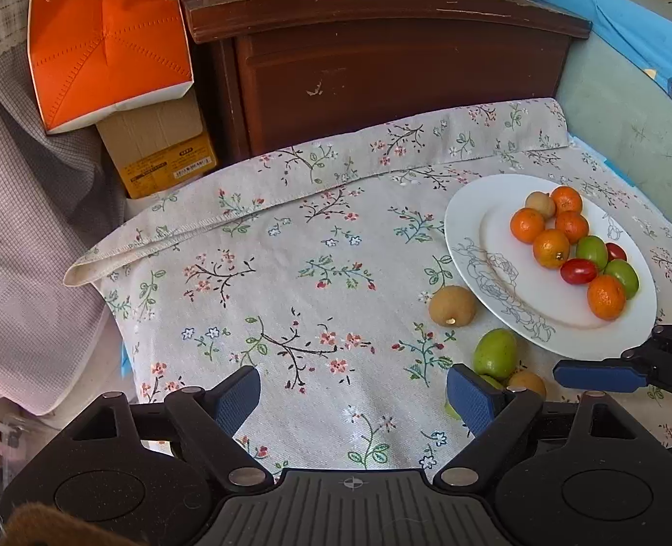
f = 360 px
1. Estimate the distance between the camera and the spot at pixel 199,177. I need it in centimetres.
47 cm
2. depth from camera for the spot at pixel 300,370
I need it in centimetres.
22 cm
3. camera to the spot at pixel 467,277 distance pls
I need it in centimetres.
24 cm
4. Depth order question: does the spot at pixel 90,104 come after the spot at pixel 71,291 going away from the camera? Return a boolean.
False
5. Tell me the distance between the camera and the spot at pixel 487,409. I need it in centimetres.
10 cm
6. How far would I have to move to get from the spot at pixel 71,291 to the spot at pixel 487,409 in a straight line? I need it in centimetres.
45 cm
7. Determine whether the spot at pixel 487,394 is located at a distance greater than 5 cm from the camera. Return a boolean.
True
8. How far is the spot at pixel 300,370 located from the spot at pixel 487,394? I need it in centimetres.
13 cm
